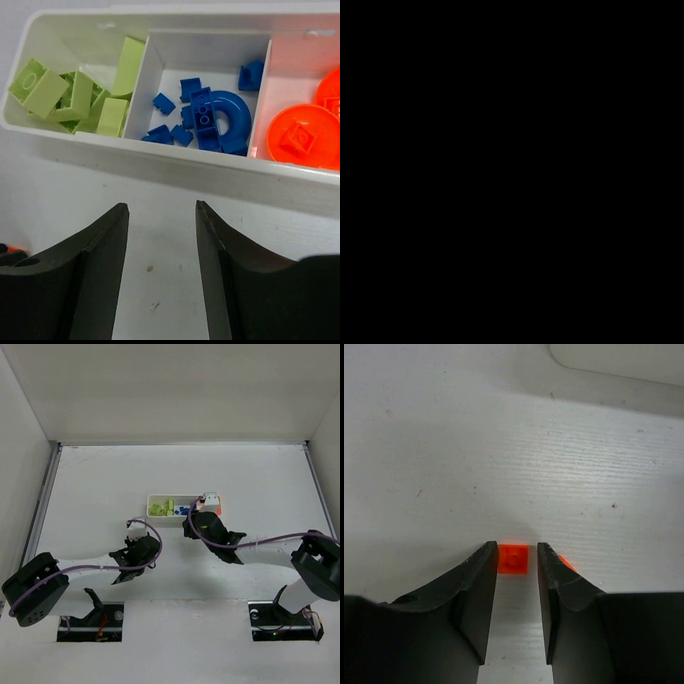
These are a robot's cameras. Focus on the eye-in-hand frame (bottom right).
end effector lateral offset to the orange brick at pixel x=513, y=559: 0.4 centimetres to the left
